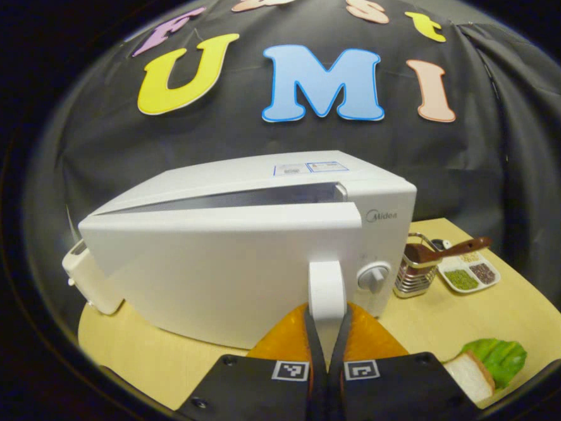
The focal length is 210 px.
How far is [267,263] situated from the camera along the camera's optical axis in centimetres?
13.6

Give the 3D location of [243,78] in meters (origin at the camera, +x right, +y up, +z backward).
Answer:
(-0.133, 0.422, -0.459)

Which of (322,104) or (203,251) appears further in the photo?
(322,104)

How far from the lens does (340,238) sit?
12.1cm

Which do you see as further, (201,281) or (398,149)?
(398,149)

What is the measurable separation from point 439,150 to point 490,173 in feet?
0.891

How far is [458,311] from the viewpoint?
0.223 metres

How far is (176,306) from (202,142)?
0.480 meters

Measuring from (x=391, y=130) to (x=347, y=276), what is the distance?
22.28 inches

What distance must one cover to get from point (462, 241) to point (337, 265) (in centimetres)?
54.8

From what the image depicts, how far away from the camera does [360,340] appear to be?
3.01 inches

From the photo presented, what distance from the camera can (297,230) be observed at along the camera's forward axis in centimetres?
12.2

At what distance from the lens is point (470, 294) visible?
24.3 centimetres

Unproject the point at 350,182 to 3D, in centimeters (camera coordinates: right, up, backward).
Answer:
(6.5, 3.1, -17.9)

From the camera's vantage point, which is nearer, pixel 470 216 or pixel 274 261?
pixel 274 261

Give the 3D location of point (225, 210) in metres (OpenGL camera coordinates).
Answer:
(-0.040, 0.000, -0.142)

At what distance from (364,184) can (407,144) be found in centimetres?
49.6

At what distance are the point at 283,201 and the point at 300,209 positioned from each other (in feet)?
0.206

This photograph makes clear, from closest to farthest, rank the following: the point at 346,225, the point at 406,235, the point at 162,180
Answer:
the point at 346,225 < the point at 406,235 < the point at 162,180

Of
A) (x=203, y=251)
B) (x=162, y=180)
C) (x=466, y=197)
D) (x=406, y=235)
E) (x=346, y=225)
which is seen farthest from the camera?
(x=466, y=197)

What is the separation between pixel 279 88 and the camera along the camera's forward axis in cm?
47.5

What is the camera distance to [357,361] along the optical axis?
5.7cm

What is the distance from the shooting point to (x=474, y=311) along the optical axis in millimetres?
202
